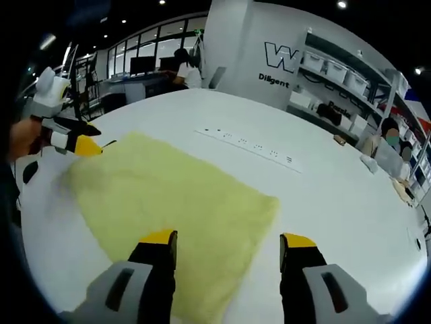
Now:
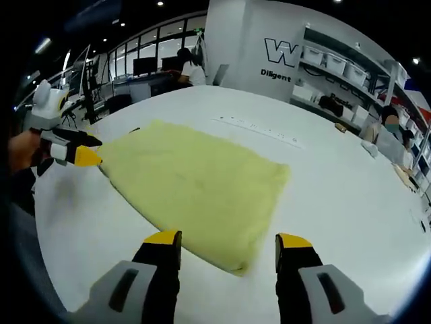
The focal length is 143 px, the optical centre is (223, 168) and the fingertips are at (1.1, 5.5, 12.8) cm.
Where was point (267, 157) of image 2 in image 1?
[255, 187]
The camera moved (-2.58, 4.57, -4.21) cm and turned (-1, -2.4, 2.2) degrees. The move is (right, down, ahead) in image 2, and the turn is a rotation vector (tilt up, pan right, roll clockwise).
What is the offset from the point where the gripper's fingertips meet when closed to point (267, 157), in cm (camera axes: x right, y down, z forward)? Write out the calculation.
Same point in image 1: (255, 187)
Lens distortion: small
Corrected for the turn = (255, 187) rotated by (1, 2.4, -2.2) degrees = (262, 183)
Parallax in y = 183 − 157 = 26 px
Pixels from centre = 183 − 168 = 15 px
Depth = (focal length × move down − pixels from centre × move ahead) ÷ parallax = (143 × 4.57 − 15 × (-4.21)) ÷ 26 = (653.51 − (-63.15)) ÷ 26 = 716.66 ÷ 26 = 27.6 cm
Right of the camera ≈ 9.0 cm
Down from the camera ≈ -2.2 cm
Offset = (right, down, depth) − fingertips = (9.0, -2.2, 27.6) − (1.1, 5.5, 12.8) = (7.9, -7.7, 14.8) cm
Would the fingertips close on that exact spot? no
